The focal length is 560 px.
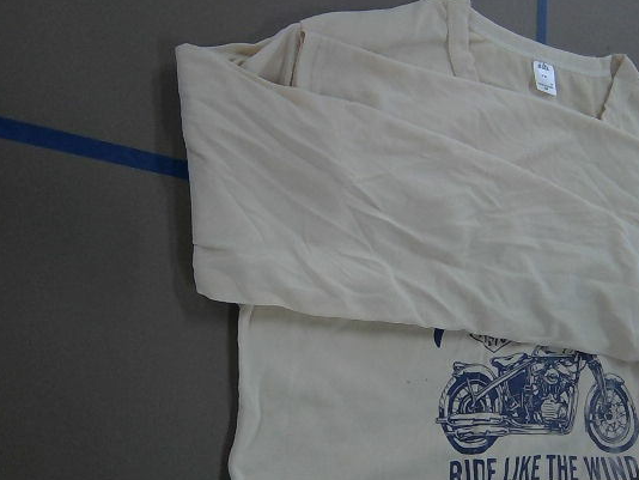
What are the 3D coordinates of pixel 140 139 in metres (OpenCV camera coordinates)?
(-0.092, -0.052, 0.291)

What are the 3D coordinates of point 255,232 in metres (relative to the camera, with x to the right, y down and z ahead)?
(-0.034, -0.004, 0.295)

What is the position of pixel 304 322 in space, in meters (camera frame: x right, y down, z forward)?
(-0.008, 0.046, 0.308)

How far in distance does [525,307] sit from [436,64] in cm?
17.5

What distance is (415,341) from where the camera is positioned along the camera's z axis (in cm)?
33.7

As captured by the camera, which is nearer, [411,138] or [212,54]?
[212,54]

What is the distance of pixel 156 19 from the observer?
30.5 cm

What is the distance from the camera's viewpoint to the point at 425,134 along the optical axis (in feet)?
1.147

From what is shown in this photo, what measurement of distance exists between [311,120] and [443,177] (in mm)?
94

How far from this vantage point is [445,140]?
1.170 ft

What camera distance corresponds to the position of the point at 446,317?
0.340 m

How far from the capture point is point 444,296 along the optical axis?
34.1 centimetres

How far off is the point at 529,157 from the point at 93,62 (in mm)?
286

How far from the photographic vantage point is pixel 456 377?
13.58 inches

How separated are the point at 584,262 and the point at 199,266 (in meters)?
0.273

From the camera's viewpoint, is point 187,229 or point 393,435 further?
point 393,435

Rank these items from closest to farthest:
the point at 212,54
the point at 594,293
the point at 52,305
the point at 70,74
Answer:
the point at 52,305
the point at 70,74
the point at 212,54
the point at 594,293

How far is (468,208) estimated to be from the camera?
14.12 inches

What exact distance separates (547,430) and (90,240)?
1.006 feet

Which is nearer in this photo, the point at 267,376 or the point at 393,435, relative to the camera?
the point at 267,376

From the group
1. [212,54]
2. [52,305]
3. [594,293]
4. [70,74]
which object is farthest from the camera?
[594,293]

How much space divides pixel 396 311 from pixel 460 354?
2.34 inches

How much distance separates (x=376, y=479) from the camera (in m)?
0.309
